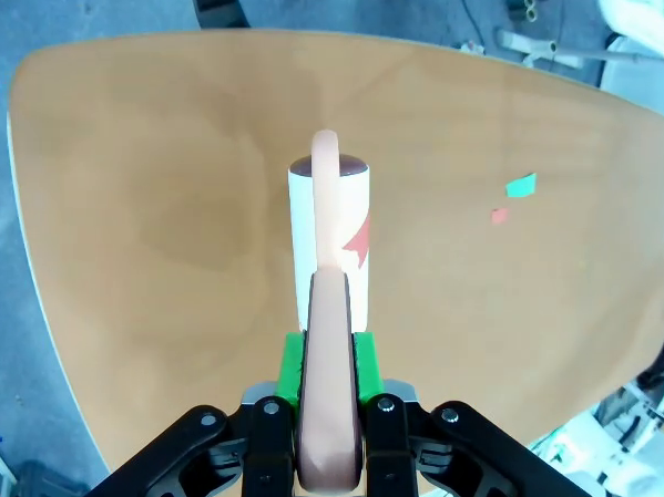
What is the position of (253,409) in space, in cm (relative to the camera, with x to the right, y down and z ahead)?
(-2.1, 4.2, 9.9)

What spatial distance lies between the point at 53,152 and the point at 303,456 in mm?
236

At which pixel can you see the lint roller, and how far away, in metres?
(328, 227), 0.153 metres

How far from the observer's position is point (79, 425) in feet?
3.737

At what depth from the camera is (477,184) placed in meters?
0.339

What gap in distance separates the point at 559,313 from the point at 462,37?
103.6 cm

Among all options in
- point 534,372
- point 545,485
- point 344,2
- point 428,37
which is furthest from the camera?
point 428,37

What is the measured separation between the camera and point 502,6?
3.749 feet

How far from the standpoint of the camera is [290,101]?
0.257 metres

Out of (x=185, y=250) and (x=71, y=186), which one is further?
(x=185, y=250)

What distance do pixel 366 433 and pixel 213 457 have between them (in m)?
0.039

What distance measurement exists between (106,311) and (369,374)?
0.746ft

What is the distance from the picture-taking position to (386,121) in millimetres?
287

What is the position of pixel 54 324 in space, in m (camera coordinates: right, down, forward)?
(-0.207, 0.057, 0.247)

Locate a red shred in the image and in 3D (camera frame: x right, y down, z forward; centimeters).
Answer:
(358, 240), at (1.2, -0.4, 18.1)

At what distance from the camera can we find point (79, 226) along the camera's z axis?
233 mm

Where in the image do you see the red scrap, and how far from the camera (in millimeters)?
[500,215], 363 millimeters

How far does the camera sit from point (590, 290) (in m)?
0.487

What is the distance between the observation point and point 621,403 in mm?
2456

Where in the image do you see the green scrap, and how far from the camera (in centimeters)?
(522, 184), 36.0 centimeters

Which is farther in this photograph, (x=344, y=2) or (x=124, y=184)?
(x=344, y=2)
